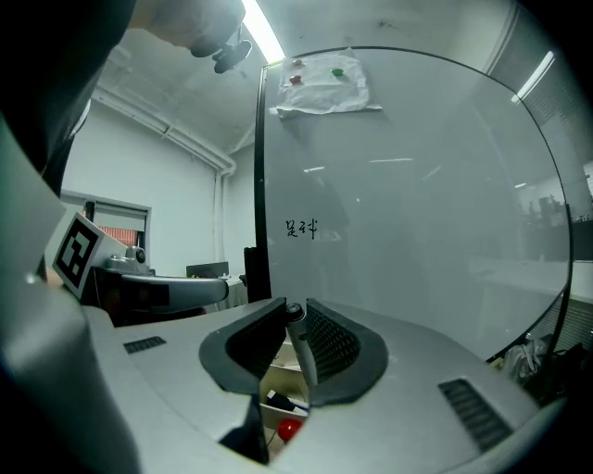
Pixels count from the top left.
how far away is the point at (373, 290) from the camera in this shot
Give it in centimeters. No need to be exact.

18 cm.

how far away is the point at (191, 205) from the camera in this shot
Give it in centimeters. No need to be exact.

200 cm.

how far away is the point at (345, 246) from the camera in this shot
Give it in centimeters. No need to be exact.

19 cm.

how far away is the point at (391, 151) from the camera in this shot
Give it in centimeters. No need to be exact.

18 cm.

how far away is the point at (244, 164) from the camera in this shot
Give it in centimeters. No need to be exact.

264 cm.

how far away is the point at (226, 240) from the camera in this shot
Give it in centimeters. No need to be exact.

259 cm.

what is distance of the point at (424, 223) to the camera
Give it in centimeters. No need to be exact.

16 cm.

Based on this photo, what's the distance between the point at (373, 290) and the point at (345, 246) (centimeters)? No need to be exact.

8 cm.

